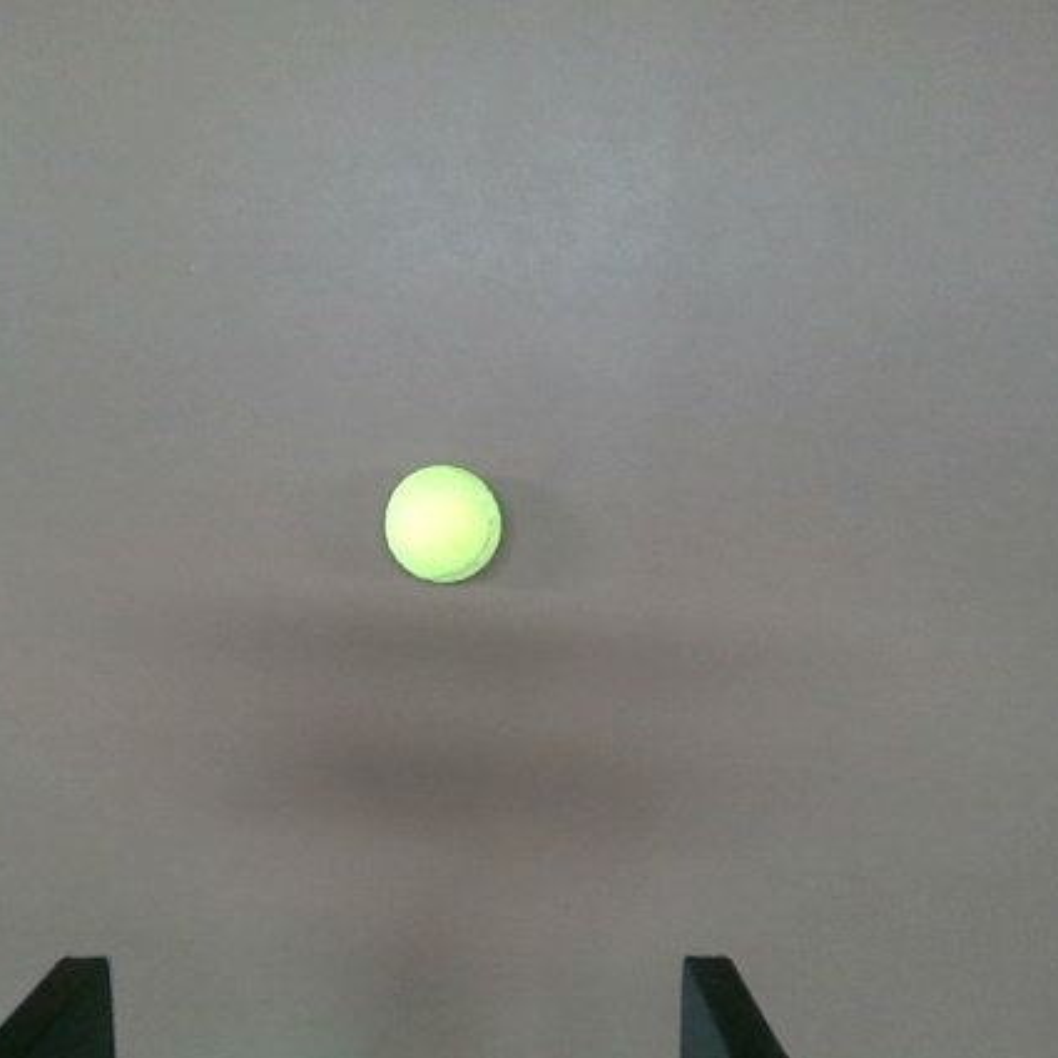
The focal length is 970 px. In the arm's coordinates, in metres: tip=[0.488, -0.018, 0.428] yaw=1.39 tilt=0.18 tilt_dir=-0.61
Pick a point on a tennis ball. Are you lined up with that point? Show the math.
Tennis ball: pixel (446, 526)
Spot straight below the gripper: (495, 543)
Offset right in the image ≈ -0.026 m
Offset up in the image ≈ 0.012 m
Image right, in the arm's axes = (cos(yaw), sin(yaw)) = (cos(1.39), sin(1.39)) = (0.180, 0.984)
Image up, in the arm's axes = (-sin(yaw), cos(yaw)) = (-0.984, 0.180)
Move = offset right * image right + offset up * image up = -0.026 * (0.180, 0.984) + 0.012 * (-0.984, 0.180) = (-0.016, -0.023) m
Target = tip + move = (0.488, -0.018) + (-0.016, -0.023) = (0.472, -0.041) m
Distance to move = sqrt((-0.016)^2 + (-0.023)^2) = 0.028 m
Lined up (within 0.02 m)? 0.028 >= 0.02, so no
